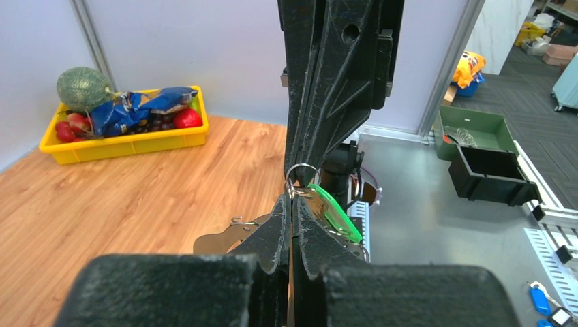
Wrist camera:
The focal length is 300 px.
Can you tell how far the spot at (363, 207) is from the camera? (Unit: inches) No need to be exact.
roughly 26 inches

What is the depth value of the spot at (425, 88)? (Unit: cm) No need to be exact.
roughly 81 centimetres

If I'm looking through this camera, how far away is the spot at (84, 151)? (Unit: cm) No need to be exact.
roughly 69 centimetres

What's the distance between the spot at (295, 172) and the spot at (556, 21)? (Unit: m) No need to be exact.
roughly 6.31 metres

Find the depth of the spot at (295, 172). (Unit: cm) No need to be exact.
roughly 15 centimetres

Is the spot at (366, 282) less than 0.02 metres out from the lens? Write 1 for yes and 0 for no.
0

